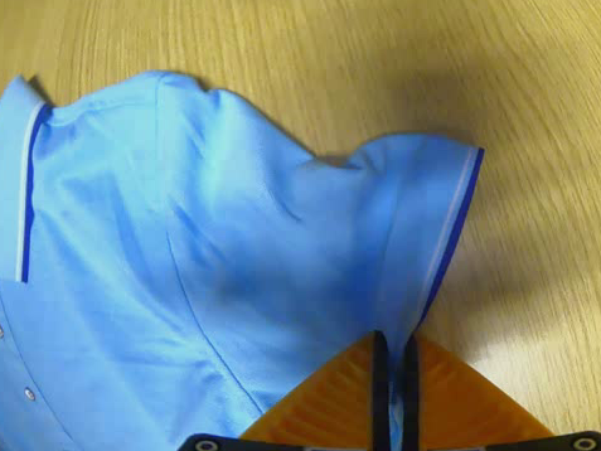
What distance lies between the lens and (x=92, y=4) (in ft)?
0.632

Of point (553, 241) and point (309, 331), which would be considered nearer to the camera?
point (553, 241)

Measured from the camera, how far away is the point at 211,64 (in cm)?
16.1

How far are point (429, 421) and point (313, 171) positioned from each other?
0.100m

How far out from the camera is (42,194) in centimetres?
18.0

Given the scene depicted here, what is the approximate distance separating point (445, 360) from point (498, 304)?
0.096ft

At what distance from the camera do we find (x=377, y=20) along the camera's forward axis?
0.143 m

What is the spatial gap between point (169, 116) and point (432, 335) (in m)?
0.143

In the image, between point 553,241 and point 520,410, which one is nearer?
point 520,410

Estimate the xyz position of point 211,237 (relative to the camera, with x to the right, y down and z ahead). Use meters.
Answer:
(-0.035, 0.006, 0.154)

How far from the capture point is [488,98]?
0.129 m

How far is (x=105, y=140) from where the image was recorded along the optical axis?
171 millimetres

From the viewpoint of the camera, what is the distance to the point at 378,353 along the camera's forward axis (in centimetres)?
12.6

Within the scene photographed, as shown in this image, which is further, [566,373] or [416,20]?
[416,20]

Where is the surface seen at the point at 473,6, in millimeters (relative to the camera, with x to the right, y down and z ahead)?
(68, -103, 133)

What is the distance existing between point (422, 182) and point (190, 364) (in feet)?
0.405

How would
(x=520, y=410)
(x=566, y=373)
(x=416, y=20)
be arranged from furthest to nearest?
(x=416, y=20) > (x=566, y=373) > (x=520, y=410)

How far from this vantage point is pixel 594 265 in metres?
0.114

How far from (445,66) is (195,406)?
187 millimetres

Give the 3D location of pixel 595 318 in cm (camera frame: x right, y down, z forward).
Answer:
(10.1, 4.3, 11.3)

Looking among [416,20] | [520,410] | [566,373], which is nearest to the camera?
[520,410]

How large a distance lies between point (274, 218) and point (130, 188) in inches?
2.79

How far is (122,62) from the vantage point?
6.94 inches
